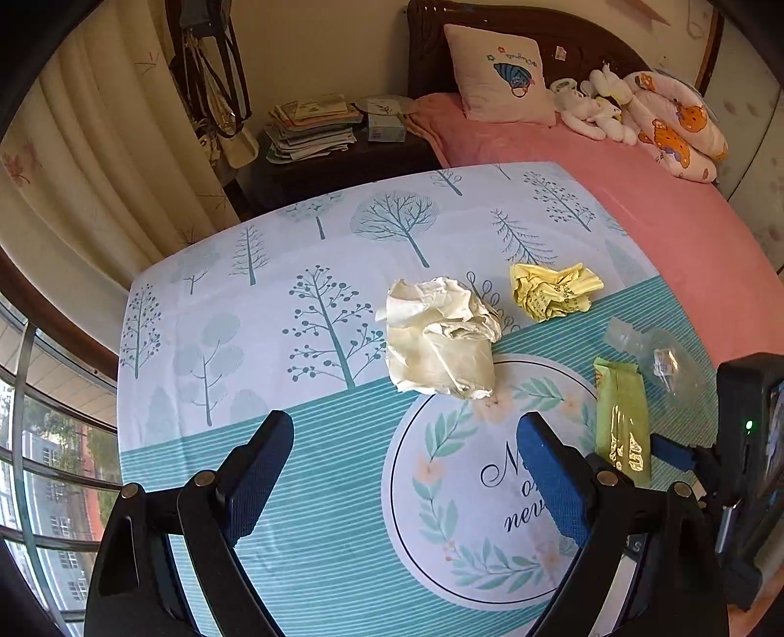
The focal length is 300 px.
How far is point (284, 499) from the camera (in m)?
0.177
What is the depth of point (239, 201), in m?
0.819
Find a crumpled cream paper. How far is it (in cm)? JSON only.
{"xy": [441, 338], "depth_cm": 18.0}
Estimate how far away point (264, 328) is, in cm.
24.1
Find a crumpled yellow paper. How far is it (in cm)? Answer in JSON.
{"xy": [553, 291], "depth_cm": 21.4}
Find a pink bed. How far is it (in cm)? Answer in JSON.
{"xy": [637, 206], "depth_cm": 56.1}
